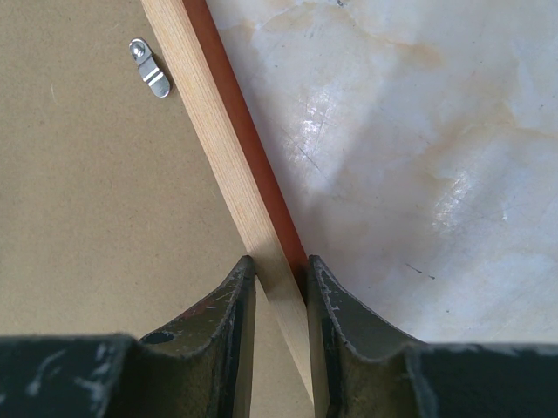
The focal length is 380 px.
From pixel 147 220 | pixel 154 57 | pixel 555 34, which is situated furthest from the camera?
pixel 147 220

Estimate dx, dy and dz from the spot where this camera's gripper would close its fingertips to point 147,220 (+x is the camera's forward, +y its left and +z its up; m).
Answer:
(0.014, 0.058, 0.016)

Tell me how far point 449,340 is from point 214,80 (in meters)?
0.13

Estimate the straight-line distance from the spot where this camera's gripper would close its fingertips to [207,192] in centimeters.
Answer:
4.1

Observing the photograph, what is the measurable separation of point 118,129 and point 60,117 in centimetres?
2.7

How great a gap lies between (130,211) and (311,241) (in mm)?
78

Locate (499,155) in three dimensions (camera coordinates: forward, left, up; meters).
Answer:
(0.121, -0.073, 0.018)

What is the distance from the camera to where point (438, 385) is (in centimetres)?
3.1

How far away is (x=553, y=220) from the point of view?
12.2 cm

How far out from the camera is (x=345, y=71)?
0.13 meters

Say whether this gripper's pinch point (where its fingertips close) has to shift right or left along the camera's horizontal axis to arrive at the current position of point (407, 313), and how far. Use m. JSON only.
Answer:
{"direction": "right", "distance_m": 0.049}

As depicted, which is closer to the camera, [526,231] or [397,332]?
[397,332]

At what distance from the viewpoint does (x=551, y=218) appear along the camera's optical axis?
0.400ft

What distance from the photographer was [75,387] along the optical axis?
32mm

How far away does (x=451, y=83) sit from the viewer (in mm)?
120

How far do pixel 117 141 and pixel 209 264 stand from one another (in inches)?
2.47

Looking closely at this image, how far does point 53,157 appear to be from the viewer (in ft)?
0.54

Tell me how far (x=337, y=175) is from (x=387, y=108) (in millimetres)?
29

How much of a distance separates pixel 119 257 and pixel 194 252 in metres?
0.04

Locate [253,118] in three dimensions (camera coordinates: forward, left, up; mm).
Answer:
(143, 10, 34)

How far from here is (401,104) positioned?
0.414 feet

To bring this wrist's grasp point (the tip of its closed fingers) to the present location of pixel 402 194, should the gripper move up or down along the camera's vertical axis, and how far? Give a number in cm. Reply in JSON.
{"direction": "up", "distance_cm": 2.7}

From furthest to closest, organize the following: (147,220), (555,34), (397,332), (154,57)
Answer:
(147,220) > (154,57) > (555,34) > (397,332)

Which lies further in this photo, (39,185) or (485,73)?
(39,185)

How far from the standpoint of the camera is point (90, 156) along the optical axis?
160 millimetres

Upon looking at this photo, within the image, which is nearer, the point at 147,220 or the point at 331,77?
the point at 331,77

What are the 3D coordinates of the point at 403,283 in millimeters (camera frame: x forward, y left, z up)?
(144, -48, -29)
